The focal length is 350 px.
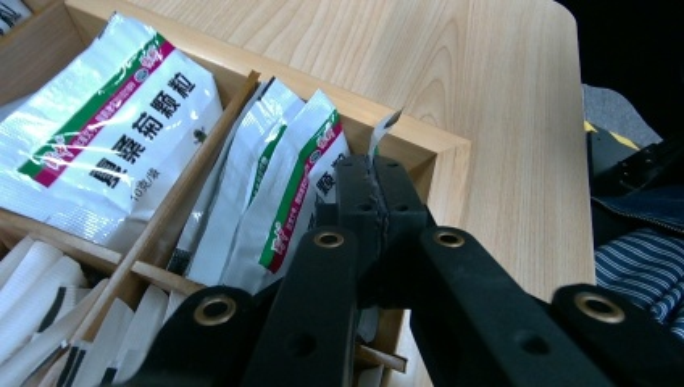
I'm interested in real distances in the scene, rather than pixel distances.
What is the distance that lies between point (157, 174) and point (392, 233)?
7.2 centimetres

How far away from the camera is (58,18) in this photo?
11.8cm

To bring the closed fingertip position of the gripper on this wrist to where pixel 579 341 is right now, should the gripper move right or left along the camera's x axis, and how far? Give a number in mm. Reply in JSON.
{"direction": "right", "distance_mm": 27}

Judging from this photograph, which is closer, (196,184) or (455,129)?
(196,184)

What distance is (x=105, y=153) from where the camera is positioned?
9.8cm

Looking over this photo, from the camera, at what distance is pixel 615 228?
0.292 m

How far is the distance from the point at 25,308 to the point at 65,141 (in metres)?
0.043

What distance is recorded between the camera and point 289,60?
23.0 cm

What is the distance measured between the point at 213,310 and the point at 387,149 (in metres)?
0.082

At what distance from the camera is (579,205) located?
0.224m

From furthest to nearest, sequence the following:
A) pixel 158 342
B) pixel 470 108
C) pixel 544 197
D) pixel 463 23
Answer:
pixel 463 23, pixel 470 108, pixel 544 197, pixel 158 342

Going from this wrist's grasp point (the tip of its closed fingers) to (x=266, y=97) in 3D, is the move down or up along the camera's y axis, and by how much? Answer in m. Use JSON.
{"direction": "up", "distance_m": 0.037}

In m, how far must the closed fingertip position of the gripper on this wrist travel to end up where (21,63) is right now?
0.124

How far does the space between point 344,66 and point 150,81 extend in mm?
154

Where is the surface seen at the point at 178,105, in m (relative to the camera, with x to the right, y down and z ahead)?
(-0.051, -0.028, 0.111)

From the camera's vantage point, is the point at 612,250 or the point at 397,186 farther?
the point at 612,250

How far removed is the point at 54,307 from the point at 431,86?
23.6cm

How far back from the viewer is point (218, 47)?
11.9 centimetres

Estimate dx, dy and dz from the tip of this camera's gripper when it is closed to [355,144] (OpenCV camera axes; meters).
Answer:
(-0.005, -0.023, 0.009)

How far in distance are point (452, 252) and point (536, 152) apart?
0.674ft

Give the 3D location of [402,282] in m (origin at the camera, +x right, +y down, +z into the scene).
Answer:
(0.015, 0.022, 0.085)

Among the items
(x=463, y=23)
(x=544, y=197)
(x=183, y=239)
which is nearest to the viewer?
(x=183, y=239)

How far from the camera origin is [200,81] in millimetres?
116

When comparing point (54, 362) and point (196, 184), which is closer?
point (54, 362)

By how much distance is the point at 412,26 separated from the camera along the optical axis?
0.277 m

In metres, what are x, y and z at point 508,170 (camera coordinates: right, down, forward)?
(0.109, -0.015, 0.225)

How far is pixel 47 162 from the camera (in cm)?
9.0
